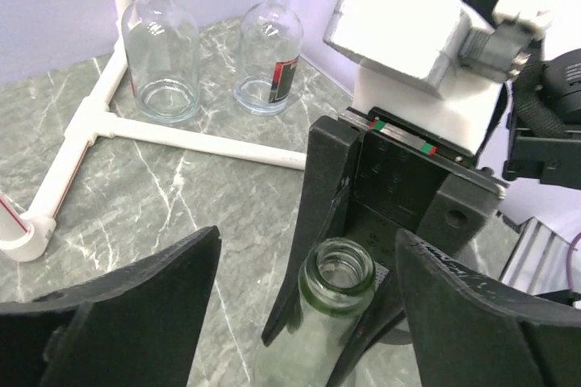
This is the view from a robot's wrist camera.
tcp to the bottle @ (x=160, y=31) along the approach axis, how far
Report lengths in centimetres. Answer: 34.0 cm more.
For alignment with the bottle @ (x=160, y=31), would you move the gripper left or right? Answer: Easy: left.
